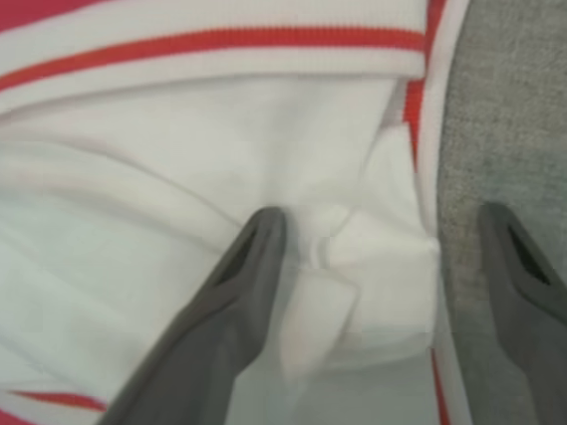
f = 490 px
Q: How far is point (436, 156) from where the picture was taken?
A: 9.5 cm
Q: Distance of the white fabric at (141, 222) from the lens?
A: 11.8 cm
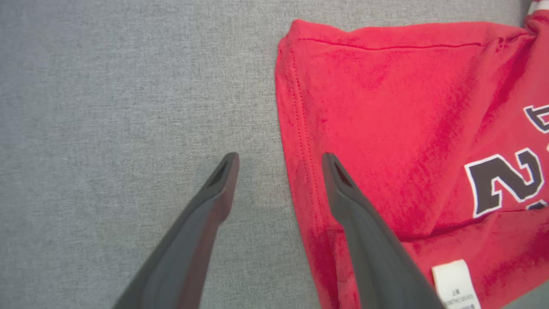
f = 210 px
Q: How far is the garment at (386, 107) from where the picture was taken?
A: 14.6 cm
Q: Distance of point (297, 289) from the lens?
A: 13.7 cm
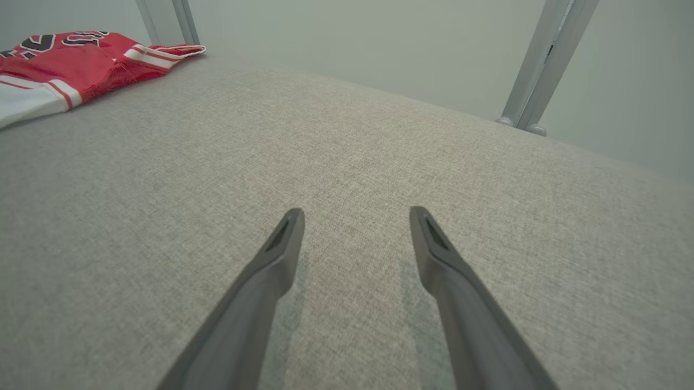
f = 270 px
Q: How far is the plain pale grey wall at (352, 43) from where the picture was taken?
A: 58.4 cm
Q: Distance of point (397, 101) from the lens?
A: 26.2 cm
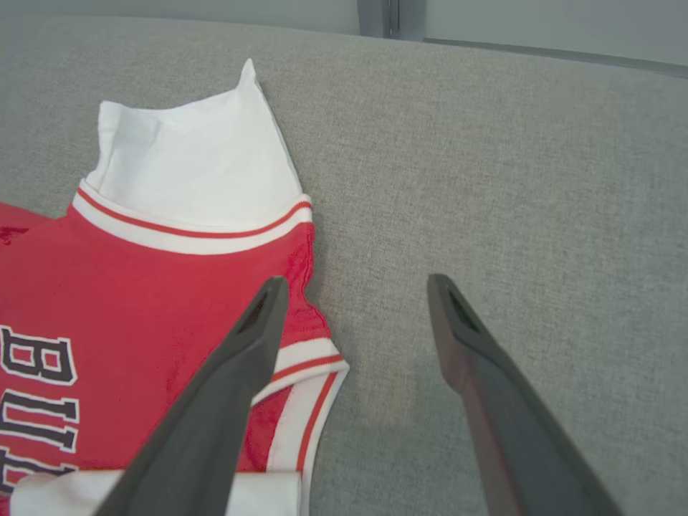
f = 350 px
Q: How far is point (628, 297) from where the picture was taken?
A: 17.3 cm
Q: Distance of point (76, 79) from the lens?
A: 26.4 cm
